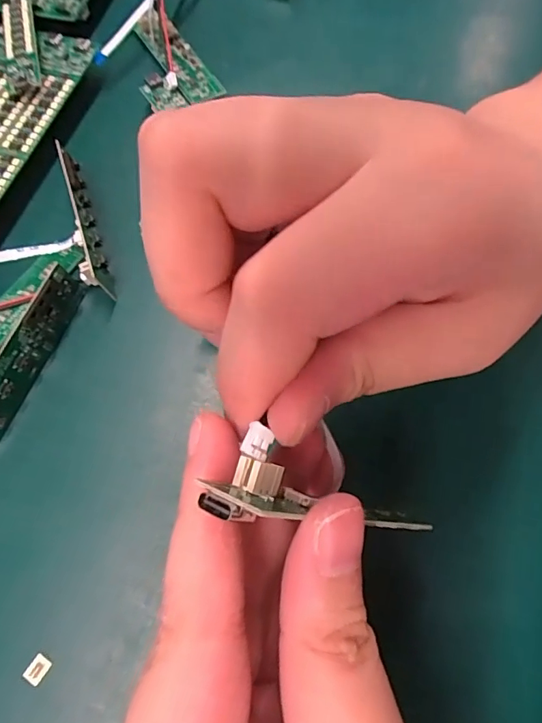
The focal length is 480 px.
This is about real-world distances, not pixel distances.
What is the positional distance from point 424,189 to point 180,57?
10.33 inches

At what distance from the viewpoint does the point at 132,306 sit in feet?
0.738

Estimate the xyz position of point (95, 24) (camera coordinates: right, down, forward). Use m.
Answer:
(-0.113, -0.217, 0.312)

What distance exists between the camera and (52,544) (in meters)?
0.189

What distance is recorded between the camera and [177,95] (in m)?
0.269

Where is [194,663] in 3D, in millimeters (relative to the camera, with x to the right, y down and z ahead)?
(-13, 50, 81)

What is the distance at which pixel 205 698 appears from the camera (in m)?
0.078

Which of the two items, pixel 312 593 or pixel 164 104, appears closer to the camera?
pixel 312 593

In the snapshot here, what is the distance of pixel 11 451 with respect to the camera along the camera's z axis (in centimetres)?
20.1

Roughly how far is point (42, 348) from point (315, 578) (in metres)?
0.168

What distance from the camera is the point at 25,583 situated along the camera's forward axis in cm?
18.3

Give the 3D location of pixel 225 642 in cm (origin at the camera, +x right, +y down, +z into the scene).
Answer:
(-0.8, 4.8, 8.3)

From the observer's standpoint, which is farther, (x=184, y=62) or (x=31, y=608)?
(x=184, y=62)

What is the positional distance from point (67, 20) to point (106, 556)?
29.9 cm

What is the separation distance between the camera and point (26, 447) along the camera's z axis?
20.2 cm

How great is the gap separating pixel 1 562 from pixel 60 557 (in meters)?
0.022

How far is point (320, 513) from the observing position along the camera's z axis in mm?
89

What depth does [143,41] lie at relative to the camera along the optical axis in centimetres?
29.4

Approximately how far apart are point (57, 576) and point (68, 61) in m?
0.262

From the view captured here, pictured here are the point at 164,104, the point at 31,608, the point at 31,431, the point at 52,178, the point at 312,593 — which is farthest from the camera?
the point at 164,104

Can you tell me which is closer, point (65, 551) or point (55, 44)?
point (65, 551)

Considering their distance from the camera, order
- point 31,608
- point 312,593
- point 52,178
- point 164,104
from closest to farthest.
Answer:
1. point 312,593
2. point 31,608
3. point 52,178
4. point 164,104
